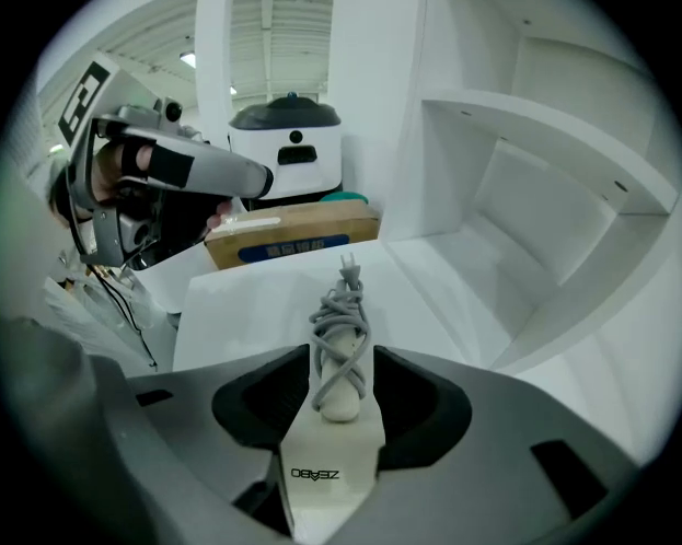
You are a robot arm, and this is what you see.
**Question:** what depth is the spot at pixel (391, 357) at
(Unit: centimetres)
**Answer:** 7.8

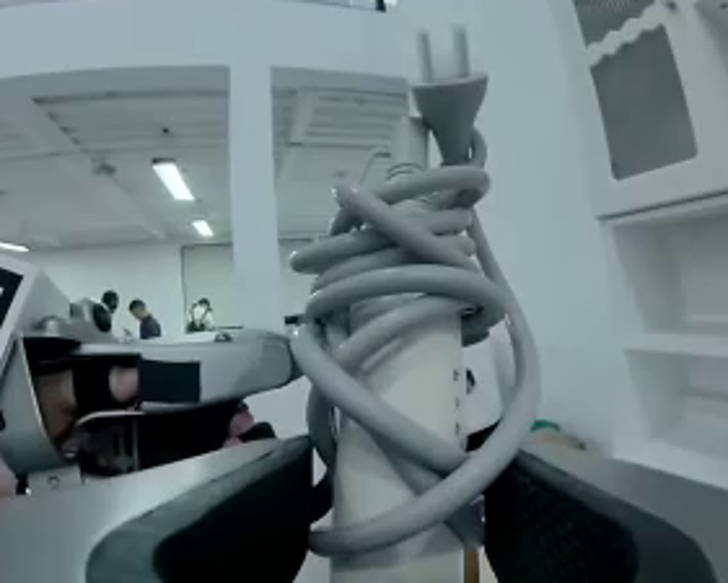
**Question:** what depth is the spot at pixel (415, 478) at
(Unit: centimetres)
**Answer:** 8.6

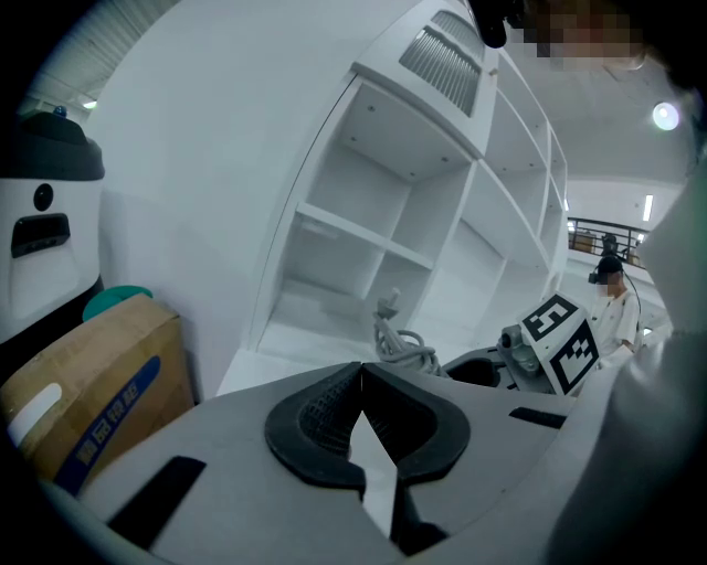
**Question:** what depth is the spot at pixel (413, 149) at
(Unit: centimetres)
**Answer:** 29.9

